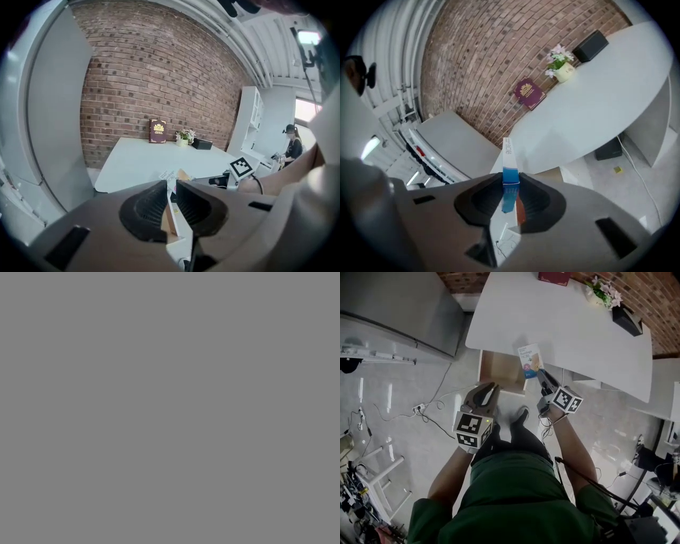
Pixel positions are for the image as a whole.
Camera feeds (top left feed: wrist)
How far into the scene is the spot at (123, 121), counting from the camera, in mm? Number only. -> 701
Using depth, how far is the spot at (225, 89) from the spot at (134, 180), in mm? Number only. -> 1530
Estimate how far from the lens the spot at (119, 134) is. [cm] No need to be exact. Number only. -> 72
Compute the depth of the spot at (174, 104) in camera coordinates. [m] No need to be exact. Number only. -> 0.84
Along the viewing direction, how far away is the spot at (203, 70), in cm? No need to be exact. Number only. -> 83
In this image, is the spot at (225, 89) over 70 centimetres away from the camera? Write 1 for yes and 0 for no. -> 1
